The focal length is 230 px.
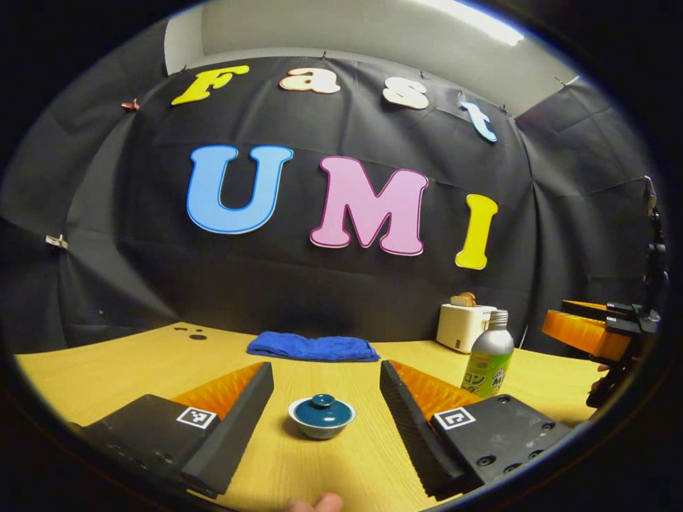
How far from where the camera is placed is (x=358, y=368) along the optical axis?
1.629 feet

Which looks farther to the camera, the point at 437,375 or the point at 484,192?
the point at 484,192

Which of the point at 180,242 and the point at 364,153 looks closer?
the point at 180,242

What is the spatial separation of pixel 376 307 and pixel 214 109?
3.481 feet

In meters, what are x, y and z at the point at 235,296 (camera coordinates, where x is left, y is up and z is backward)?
(0.344, -0.149, -0.680)

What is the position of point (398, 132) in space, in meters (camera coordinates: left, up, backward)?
(-0.221, 0.539, -0.748)

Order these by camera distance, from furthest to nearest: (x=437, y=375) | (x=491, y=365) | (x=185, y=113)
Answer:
(x=185, y=113) → (x=437, y=375) → (x=491, y=365)

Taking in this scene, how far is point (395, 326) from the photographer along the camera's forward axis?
0.769 m

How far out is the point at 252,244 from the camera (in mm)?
678

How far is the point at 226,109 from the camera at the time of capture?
24.89 inches

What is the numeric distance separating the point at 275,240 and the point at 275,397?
0.512 m

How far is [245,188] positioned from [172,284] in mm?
448

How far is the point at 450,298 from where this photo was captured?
31.28 inches

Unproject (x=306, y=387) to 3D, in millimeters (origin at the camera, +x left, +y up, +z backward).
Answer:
(64, -281, -365)

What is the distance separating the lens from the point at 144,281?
586 millimetres

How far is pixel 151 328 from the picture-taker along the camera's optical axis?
588 millimetres

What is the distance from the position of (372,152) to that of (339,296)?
0.576m

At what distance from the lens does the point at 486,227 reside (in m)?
0.793

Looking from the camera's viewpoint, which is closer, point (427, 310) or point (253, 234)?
point (253, 234)

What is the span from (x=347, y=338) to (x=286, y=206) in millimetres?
514

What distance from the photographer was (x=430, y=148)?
2.498 ft

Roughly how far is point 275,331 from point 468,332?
2.072ft

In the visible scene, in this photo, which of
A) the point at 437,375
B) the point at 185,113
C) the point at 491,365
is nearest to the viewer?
the point at 491,365
